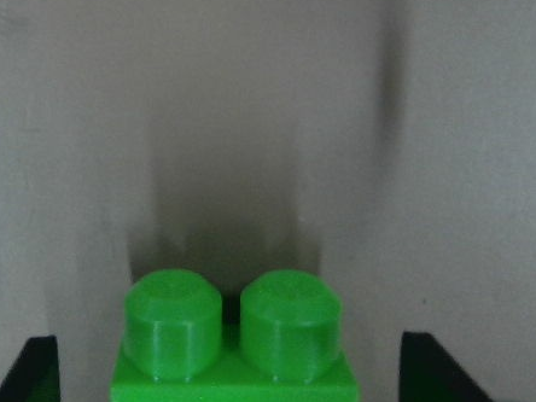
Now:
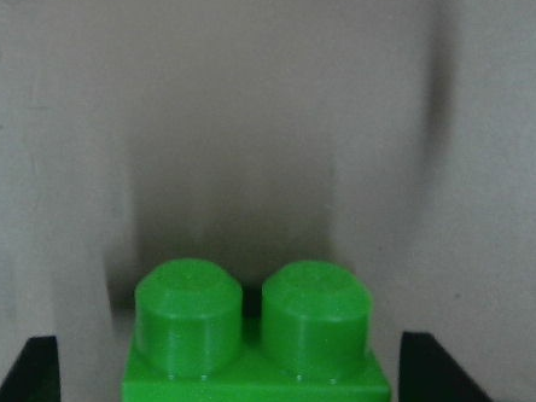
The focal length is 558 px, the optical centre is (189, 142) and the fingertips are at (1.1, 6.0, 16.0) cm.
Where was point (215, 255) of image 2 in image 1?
[197, 265]
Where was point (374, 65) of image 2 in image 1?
[335, 82]
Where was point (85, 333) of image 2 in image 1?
[76, 340]
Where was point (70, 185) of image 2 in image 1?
[61, 201]
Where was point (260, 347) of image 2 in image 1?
[239, 350]
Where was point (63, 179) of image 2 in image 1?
[55, 195]
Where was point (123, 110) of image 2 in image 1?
[110, 131]
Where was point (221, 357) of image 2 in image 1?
[202, 360]
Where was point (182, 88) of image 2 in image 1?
[164, 110]
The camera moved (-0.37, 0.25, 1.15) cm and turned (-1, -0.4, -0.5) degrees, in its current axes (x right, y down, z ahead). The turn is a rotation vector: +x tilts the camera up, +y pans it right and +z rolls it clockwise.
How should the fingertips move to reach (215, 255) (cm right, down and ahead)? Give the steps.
Same point in image 1: (197, 265)
Lens distortion: small
With the camera's turn undone = (197, 265) rotated by (1, 0.4, 0.5) degrees = (200, 255)
Parallax in x = 200 - 215 = -15 px
Pixels from centre = 200 - 189 = 11 px
Depth = (focal length · move right - pixels from centre · move ahead) / parallax = (558 · (-0.37) - 11 · 1.15) / (-15) = (-206.46 - 12.65) / (-15) = -219.11 / (-15) = 14.6 cm
Right of the camera = (x - centre x) · depth / focal length = (215 - 189) · 14.6 / 558 = 0.7 cm
Down from the camera = (y - centre y) · depth / focal length = (255 - 142) · 14.6 / 558 = 3.0 cm
Offset = (right, down, depth) - fingertips = (0.7, 3.0, 14.6) - (1.1, 6.0, 16.0) = (-0.4, -3.0, -1.4) cm
If I closed now, would that point be between the fingertips? no
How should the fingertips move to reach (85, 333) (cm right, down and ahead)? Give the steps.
Same point in image 1: (76, 340)
Lens distortion: small
With the camera's turn undone = (76, 340) rotated by (1, 0.4, 0.5) degrees = (79, 328)
Parallax in x = 79 - 85 = -6 px, too small to triangulate
Depth by eye ≈ 16.4 cm
Right of the camera = (x - centre x) · depth / focal length = (85 - 189) · 16.4 / 558 = -3.1 cm
Down from the camera = (y - centre y) · depth / focal length = (333 - 142) · 16.4 / 558 = 5.6 cm
Offset = (right, down, depth) - fingertips = (-3.1, 5.6, 16.4) - (1.1, 6.0, 16.0) = (-4.2, -0.4, 0.4) cm
If I closed now, would that point be between the fingertips? maybe
